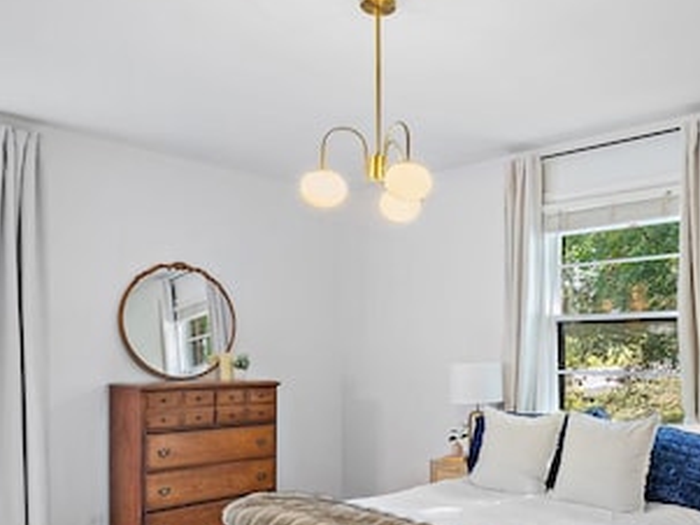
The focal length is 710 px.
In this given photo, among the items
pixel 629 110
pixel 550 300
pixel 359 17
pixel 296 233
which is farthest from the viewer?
pixel 296 233

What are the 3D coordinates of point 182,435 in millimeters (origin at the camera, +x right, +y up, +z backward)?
(-979, -1062, -4508)

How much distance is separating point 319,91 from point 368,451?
2928 mm

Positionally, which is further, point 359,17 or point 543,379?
point 543,379

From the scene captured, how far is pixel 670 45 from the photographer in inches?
118

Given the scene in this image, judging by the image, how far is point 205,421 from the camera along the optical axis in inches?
182

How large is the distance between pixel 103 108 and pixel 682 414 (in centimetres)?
360

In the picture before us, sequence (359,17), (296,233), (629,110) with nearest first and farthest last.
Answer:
(359,17) → (629,110) → (296,233)

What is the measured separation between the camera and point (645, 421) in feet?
10.4

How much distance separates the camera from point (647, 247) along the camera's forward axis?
4.03 m

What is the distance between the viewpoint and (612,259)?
166 inches

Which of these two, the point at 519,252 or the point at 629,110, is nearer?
the point at 629,110

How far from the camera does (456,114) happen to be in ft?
13.3

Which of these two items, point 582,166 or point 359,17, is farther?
point 582,166

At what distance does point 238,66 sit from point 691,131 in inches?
91.4

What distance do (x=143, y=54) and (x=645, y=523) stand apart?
9.92 ft

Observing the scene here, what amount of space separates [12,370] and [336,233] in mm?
2564

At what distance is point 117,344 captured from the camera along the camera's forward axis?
4886 millimetres

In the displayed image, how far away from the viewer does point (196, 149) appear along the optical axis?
5.07 meters

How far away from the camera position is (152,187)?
16.8 feet

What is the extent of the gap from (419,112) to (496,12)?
121 centimetres

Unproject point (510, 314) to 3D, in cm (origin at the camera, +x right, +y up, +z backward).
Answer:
(103, -33, -447)

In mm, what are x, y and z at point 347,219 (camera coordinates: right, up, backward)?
(18, 334, -6021)
